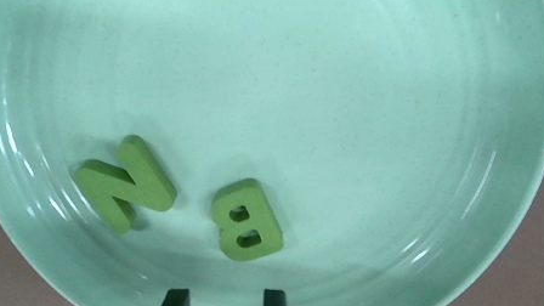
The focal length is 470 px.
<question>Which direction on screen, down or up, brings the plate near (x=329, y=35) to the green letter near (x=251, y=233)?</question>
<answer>Down</answer>
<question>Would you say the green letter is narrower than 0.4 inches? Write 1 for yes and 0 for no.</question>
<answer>0</answer>
